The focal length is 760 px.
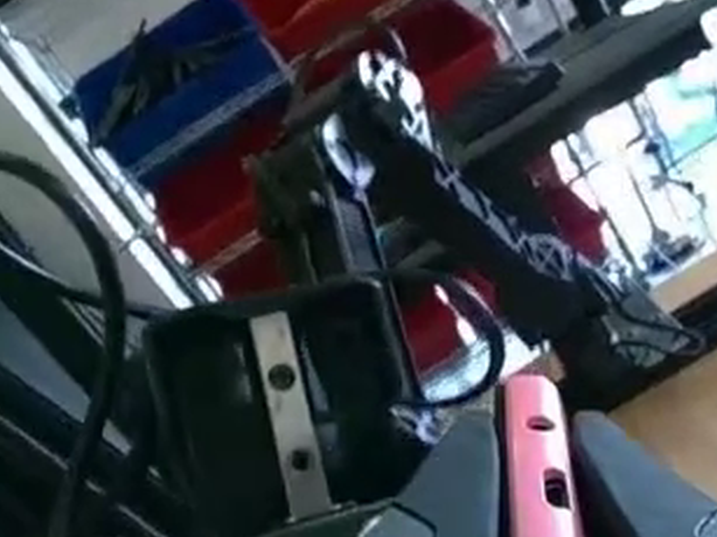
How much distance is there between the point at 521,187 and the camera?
3.319 feet

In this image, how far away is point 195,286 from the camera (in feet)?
8.386

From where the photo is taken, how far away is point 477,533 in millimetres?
68

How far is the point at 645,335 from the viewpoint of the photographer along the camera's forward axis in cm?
67.9

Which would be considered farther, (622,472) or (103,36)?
(103,36)

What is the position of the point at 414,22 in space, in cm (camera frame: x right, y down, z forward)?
(19.3, -80.3, 253.4)

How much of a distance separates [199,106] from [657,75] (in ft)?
5.630

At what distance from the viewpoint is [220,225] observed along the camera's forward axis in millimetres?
2520

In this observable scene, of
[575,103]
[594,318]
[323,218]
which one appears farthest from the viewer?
[575,103]

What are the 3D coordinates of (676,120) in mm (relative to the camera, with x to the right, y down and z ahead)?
(1477, -696, 3390)

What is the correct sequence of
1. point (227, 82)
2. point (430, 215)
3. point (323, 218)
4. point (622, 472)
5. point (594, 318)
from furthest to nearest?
point (227, 82), point (594, 318), point (430, 215), point (323, 218), point (622, 472)

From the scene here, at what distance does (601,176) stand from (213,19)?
1.829 m

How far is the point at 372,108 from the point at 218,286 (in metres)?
2.142

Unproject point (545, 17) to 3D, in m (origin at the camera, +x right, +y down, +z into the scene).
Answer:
(0.683, -0.912, 2.741)

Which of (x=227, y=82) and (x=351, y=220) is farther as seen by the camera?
(x=227, y=82)

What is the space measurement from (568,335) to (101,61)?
233.5 centimetres

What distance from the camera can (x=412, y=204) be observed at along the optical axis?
497 millimetres

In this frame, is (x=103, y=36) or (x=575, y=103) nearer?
(x=575, y=103)

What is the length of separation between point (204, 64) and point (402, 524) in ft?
8.218

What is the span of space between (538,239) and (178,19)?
214.9 centimetres

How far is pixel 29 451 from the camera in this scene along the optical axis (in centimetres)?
275.2

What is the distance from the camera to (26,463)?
2744 mm

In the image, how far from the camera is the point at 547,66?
3.325 ft
